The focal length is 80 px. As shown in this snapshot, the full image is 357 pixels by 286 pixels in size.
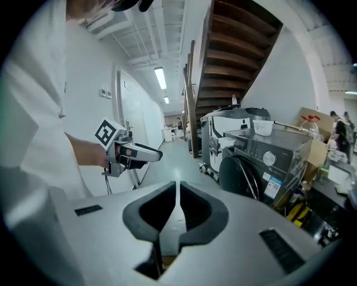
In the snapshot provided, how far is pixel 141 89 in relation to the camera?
202.8 cm

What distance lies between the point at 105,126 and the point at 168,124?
3.91 metres

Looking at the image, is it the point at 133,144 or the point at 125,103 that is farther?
the point at 125,103

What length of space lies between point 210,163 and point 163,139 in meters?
3.08

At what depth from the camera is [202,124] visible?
1331 mm

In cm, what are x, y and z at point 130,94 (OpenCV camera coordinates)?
(-93.0, -92.1, 137.6)

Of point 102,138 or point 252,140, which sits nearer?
point 102,138

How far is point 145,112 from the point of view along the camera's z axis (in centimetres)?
224.7

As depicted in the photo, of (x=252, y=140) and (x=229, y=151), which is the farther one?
(x=229, y=151)

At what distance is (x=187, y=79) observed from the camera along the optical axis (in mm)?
1741

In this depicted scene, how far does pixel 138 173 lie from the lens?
142.8cm

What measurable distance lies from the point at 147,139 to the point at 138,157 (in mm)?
2085

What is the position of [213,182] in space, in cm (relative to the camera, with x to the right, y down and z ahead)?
(56.0, 66.0, 123.2)

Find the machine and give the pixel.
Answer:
(262, 168)

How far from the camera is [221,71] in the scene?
3.651 feet

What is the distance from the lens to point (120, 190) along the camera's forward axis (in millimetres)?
906

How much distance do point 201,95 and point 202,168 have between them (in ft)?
4.95

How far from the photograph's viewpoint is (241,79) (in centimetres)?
121.9
